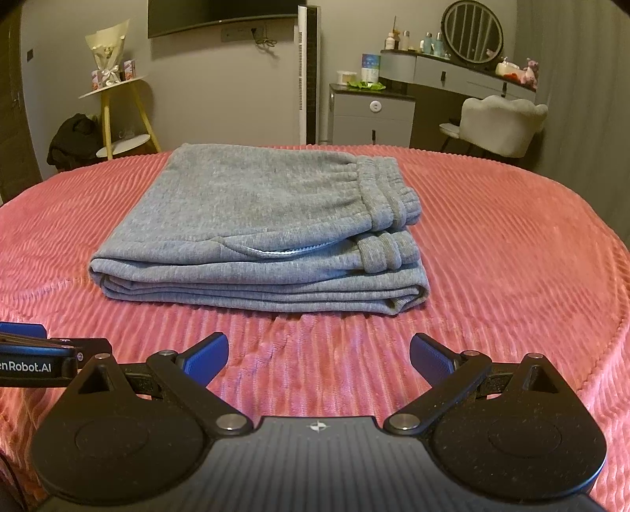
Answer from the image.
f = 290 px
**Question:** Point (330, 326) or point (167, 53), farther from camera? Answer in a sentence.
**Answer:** Of point (330, 326) and point (167, 53), the one farther from the camera is point (167, 53).

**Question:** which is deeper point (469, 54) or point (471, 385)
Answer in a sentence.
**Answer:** Of point (469, 54) and point (471, 385), the camera is farther from point (469, 54).

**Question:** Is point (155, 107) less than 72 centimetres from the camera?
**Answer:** No

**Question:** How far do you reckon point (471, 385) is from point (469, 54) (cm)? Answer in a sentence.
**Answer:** Between point (471, 385) and point (469, 54), the distance is 199.4 centimetres.

